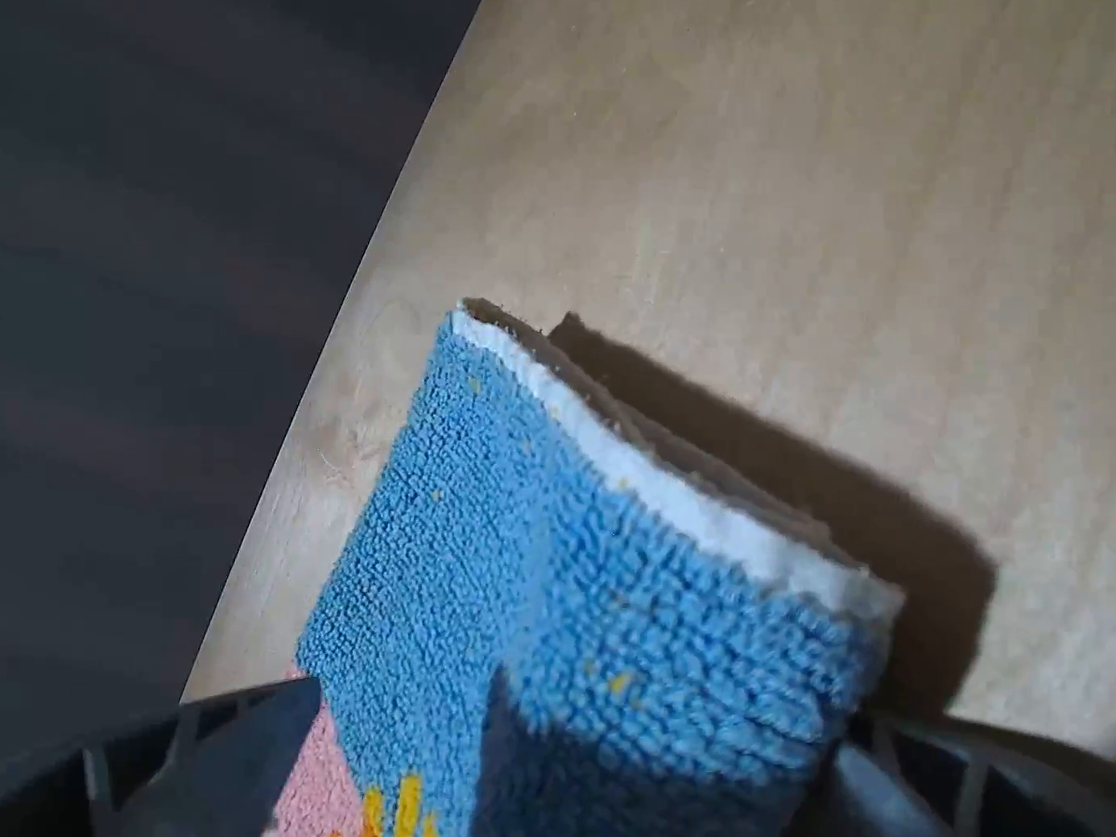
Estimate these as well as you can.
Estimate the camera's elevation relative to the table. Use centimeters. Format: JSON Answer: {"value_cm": 10.4}
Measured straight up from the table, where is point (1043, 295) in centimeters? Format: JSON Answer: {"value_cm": 0.0}
